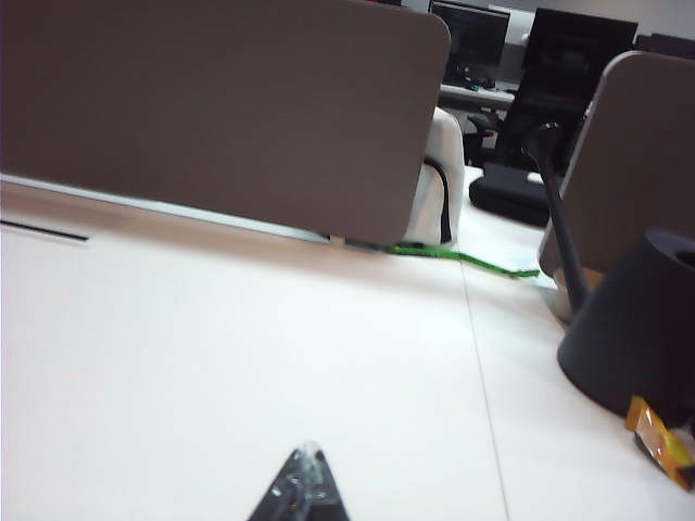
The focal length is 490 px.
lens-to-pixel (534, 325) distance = 25.6 in
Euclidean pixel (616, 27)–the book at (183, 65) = not in frame
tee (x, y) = no tee visible
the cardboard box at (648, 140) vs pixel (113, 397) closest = no cardboard box in view
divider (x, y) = (218, 107)
